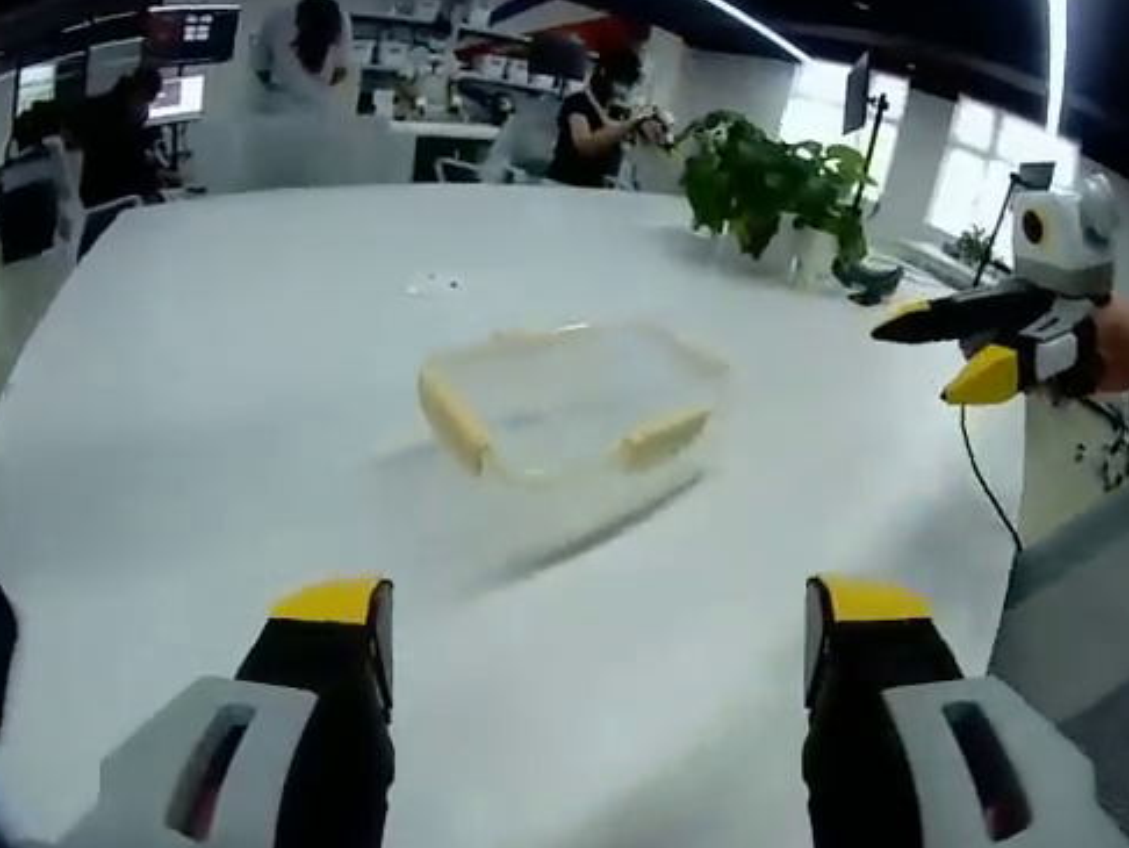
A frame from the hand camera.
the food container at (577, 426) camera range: 34.3 centimeters
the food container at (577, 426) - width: 12.4 centimeters
